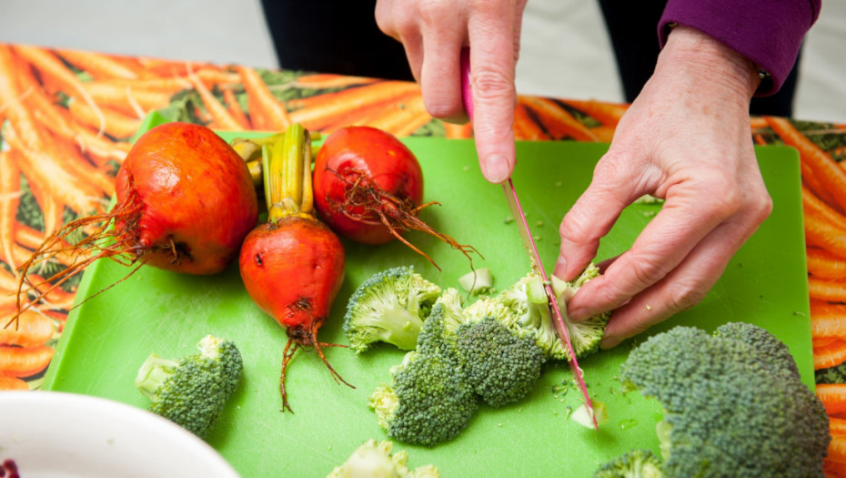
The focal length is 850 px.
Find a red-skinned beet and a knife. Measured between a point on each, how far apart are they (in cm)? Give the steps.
Red-skinned beet: pixel (293, 252), depth ≈ 39.1 cm
Knife: pixel (527, 242), depth ≈ 41.9 cm
Difference in the image plane ≈ 11.2 cm
Depth difference = 41.9 - 39.1 = 2.8 cm
Distance = √(difference in the image plane² + depth difference²) = √(11.2² + 2.8²) = 11.5 cm
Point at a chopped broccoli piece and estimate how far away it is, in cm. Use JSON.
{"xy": [729, 403], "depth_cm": 31.7}
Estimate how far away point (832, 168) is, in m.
0.486
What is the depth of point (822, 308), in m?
0.430
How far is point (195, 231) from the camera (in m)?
0.393
